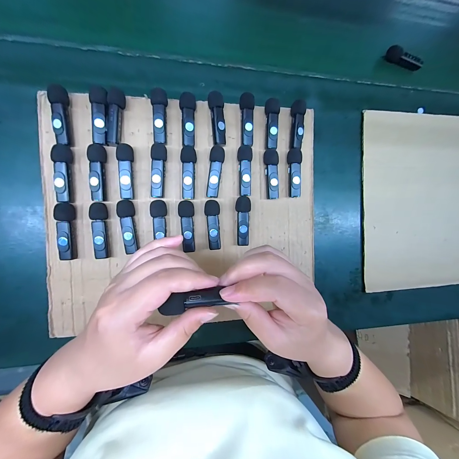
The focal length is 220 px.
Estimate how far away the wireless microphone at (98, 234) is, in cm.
25.9
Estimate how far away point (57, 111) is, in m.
0.237
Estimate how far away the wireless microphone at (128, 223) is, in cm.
26.5
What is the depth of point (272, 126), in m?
0.282
